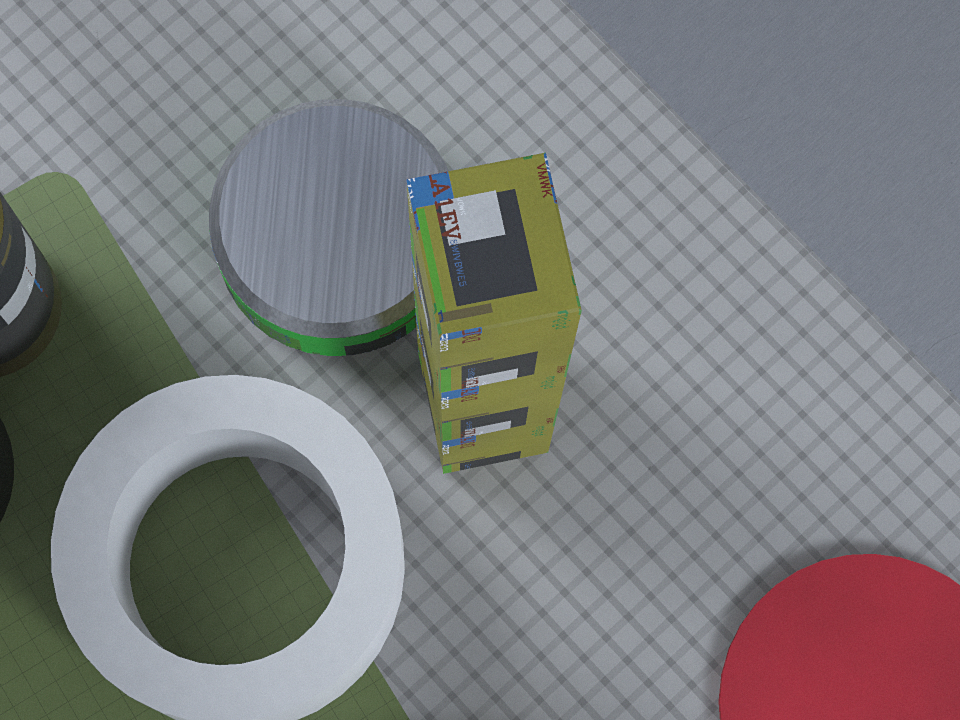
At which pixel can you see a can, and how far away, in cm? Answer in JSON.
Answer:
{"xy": [322, 225], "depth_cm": 70.1}

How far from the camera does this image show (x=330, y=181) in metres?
0.70

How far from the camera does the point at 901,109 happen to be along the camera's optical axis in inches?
66.92

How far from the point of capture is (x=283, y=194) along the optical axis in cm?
70.3

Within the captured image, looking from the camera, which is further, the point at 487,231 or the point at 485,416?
the point at 485,416

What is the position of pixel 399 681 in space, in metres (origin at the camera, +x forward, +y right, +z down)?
(0.701, -0.027, 0.109)

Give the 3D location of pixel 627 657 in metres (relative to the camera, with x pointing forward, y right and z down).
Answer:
(0.704, 0.050, 0.101)

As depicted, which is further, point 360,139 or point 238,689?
point 360,139

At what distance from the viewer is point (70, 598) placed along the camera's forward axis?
658mm

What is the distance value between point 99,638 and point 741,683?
21.3 centimetres

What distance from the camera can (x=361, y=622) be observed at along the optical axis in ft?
2.15

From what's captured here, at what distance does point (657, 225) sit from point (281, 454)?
0.518 ft

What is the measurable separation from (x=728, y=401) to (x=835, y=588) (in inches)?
2.92

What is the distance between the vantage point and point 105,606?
2.156ft

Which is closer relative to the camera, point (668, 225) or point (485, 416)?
point (485, 416)

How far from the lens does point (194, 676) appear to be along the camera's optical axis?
65.2cm

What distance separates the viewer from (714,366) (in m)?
0.73

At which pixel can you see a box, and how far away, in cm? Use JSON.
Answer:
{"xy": [492, 308], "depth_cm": 53.1}

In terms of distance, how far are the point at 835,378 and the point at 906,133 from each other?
1012 mm
